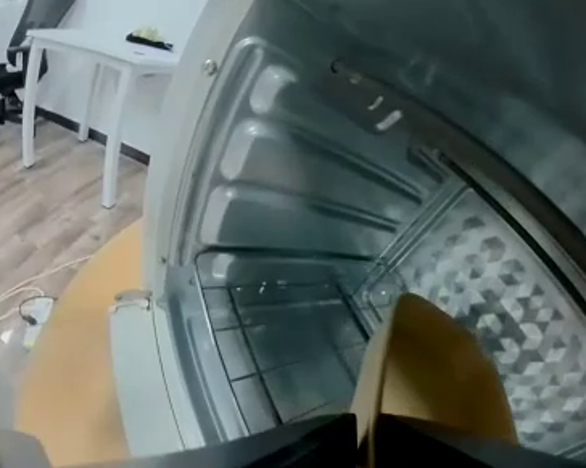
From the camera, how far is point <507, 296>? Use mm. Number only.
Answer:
159
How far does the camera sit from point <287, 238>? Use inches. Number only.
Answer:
8
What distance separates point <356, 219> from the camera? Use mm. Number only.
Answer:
205
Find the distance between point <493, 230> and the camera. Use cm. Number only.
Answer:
18
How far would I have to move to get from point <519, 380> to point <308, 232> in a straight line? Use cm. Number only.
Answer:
24
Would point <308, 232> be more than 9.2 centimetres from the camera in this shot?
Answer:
yes
